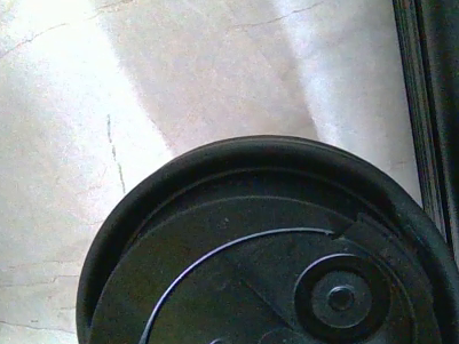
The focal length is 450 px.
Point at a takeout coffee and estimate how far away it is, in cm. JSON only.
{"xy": [274, 313], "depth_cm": 8.3}
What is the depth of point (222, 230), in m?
0.08
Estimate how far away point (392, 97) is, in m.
0.19
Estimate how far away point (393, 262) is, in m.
0.08
